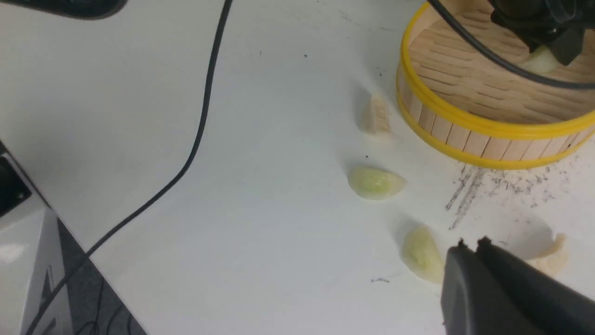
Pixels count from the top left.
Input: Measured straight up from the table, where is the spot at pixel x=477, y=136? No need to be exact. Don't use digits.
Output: Two inches.
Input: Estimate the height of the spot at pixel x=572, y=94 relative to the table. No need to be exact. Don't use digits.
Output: One inch.
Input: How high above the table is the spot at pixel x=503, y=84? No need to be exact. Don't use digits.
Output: One inch.
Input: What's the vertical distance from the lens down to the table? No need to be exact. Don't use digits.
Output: Fifteen inches.
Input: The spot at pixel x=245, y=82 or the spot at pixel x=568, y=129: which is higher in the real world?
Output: The spot at pixel x=568, y=129.
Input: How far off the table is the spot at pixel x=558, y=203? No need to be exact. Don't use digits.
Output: Zero inches.
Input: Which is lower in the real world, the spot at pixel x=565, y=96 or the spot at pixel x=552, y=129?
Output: The spot at pixel x=565, y=96.
